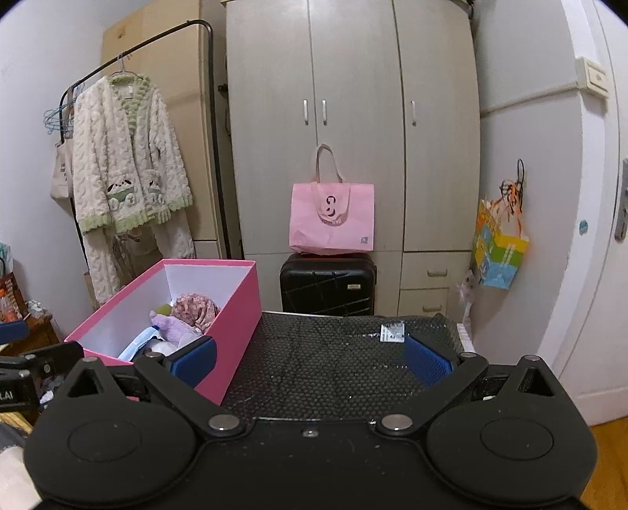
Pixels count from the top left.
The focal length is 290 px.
(1) Report the depth difference of the pink bag at 331,220 with respect to the box at 236,314. [metres] Digits only.
Solution: 0.66
(2) depth of the black suitcase at 328,285
[metres] Digits only.
Solution: 1.07
(3) Now find how far the fleecy robe at 126,164 is from the small white packet at 391,332. [metres] Digits only.
Solution: 1.07
(4) How far away from the viewer does the small white packet at 391,332 sit? [metres] Digits only.
Solution: 0.47
(5) Which sits closer to the camera, the wardrobe at 353,118 or the spot at pixel 443,298, in this frame?
Solution: wardrobe at 353,118
